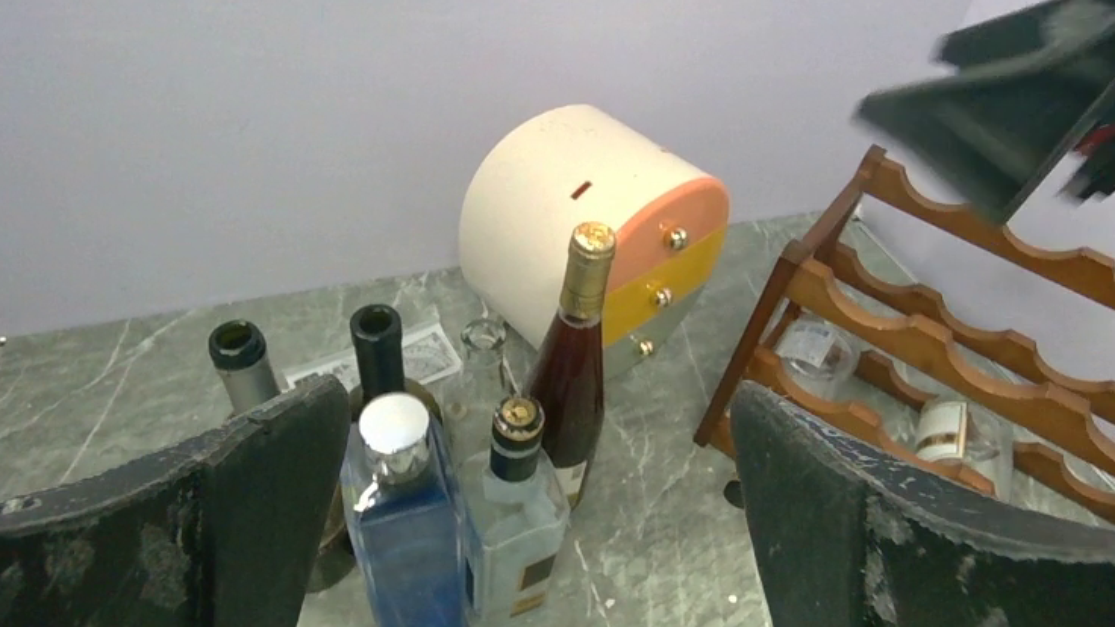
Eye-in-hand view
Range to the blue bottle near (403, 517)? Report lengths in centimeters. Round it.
Approximately 33 cm.

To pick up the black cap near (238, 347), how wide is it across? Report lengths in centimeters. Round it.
3 cm, roughly.

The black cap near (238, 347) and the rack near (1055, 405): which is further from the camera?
The rack sits farther back.

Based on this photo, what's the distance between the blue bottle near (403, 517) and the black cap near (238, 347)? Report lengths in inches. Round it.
I get 5 in.

